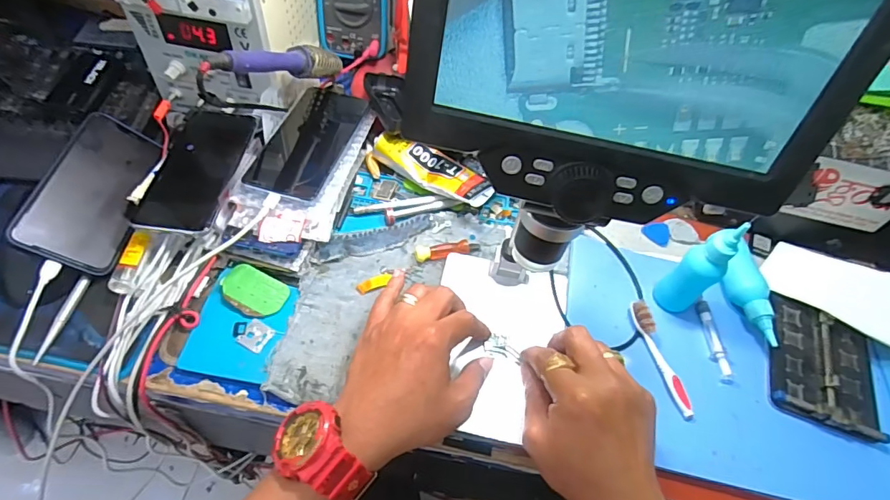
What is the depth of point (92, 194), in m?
0.44
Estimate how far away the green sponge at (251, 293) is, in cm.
43.1
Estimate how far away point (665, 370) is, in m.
0.41
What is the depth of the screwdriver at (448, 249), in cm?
47.1
